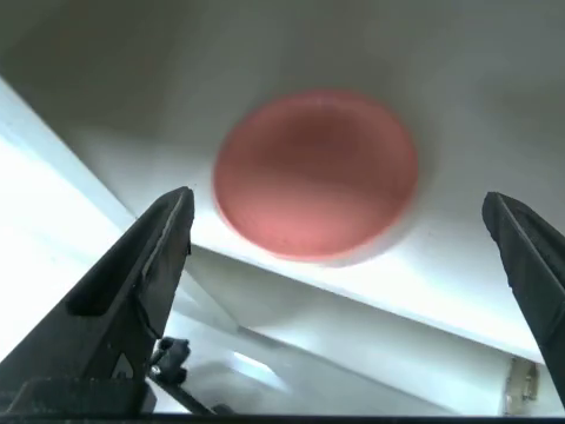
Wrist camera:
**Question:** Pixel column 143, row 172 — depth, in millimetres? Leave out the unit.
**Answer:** 386

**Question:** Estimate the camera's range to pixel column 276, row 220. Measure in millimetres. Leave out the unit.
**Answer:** 314

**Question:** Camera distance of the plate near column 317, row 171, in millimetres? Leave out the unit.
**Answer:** 336

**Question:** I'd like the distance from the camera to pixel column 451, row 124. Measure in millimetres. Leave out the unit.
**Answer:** 353

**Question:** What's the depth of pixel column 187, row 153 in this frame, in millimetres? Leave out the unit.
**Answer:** 391

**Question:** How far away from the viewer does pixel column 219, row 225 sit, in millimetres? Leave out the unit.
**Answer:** 329

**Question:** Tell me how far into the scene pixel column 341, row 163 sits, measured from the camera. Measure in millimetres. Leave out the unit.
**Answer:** 336

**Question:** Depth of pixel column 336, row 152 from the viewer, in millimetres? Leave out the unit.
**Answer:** 341

